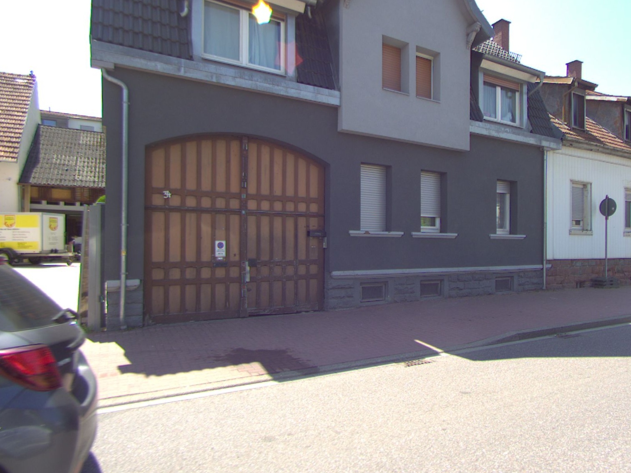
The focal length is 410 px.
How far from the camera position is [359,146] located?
30.1ft

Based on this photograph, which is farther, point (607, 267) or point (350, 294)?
point (607, 267)

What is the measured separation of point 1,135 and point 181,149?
17.4 metres

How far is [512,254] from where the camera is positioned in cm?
1157

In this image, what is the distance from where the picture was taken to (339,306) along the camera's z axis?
29.8ft

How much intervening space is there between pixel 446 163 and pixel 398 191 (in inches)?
67.3

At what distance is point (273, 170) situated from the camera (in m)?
8.64

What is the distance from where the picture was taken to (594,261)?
13624mm

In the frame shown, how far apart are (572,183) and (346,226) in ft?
30.3

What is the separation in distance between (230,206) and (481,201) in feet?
22.6

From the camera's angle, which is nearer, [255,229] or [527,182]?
[255,229]

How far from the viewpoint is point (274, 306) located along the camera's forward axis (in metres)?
8.57

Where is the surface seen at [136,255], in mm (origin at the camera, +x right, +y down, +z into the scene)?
(-3046, 307, 7238)

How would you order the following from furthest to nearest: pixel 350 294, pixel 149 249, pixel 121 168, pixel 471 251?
pixel 471 251
pixel 350 294
pixel 149 249
pixel 121 168

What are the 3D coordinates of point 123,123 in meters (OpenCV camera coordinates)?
(-3.20, -1.82, 7.12)

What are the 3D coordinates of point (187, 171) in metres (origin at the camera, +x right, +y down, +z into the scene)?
(-2.38, -1.16, 7.86)

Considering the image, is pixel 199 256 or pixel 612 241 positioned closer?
pixel 199 256

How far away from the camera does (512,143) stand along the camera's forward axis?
11.6 m

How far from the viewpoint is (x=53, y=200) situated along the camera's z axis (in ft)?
75.3

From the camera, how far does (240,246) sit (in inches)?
325

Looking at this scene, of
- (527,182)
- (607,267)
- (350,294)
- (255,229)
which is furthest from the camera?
(607,267)

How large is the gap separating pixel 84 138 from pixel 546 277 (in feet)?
80.7

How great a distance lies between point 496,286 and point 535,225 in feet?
7.55
